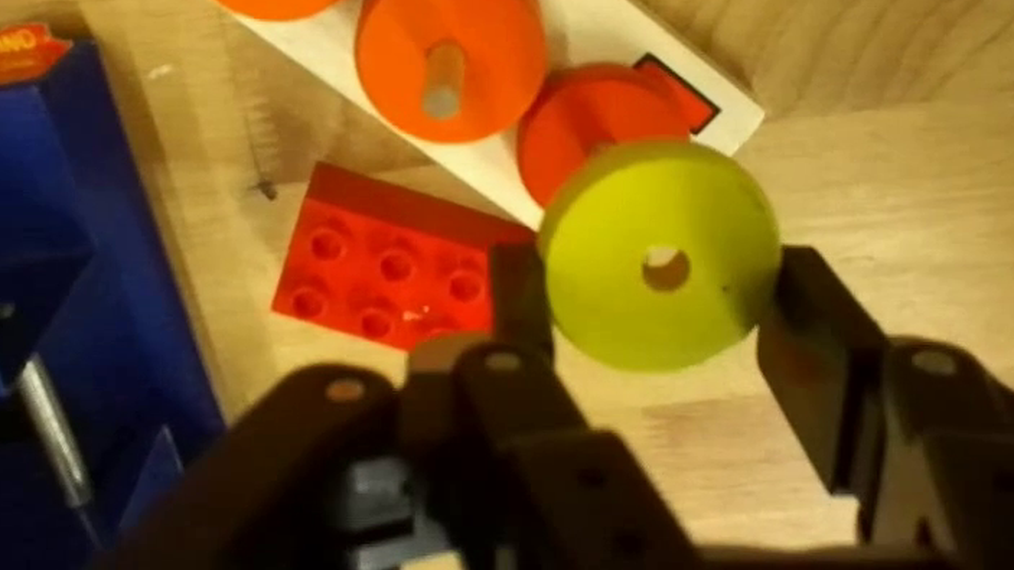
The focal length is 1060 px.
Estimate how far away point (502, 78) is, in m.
0.20
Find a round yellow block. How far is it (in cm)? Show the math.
Position in the image: (657, 231)
Edge pixels: (546, 277), (778, 230)
Size in the image = √((778 - 546)² + (277 - 230)²) = 237 px
Actual size ≈ 3.5 cm
Depth = focal length × actual size / size in the image = 1060 × 3.5 / 237 = 15.7 cm
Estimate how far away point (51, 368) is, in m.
0.22
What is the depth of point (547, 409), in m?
0.12
